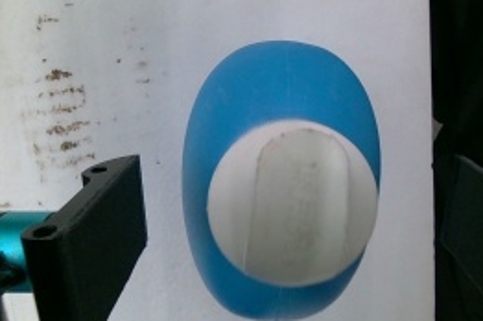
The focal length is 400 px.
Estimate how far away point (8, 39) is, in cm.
24.9
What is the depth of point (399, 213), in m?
0.275
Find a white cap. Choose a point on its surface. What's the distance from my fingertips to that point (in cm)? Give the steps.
Where the fingertips would meet: at (294, 196), depth ≈ 11.4 cm
White cap: at (294, 185), depth ≈ 6.7 cm
Ahead = object depth - fingertip depth = 6.7 - 11.4 = -4.7 cm
Right of the fingertips ≈ -0.4 cm
Down from the fingertips ≈ -0.5 cm
Total distance = √(ahead² + right² + down²) = √((-4.7)² + (-0.4)² + (-0.5)²) = 4.7 cm
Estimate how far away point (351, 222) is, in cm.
7.2
